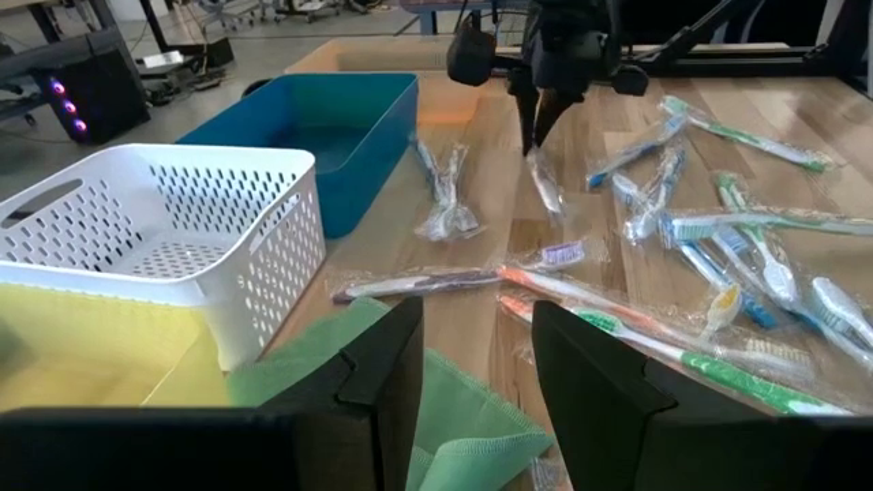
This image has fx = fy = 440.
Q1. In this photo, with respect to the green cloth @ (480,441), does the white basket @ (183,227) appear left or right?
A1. left

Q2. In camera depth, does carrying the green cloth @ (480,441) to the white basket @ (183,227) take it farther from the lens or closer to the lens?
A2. farther

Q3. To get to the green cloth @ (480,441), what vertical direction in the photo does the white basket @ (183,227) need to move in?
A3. down

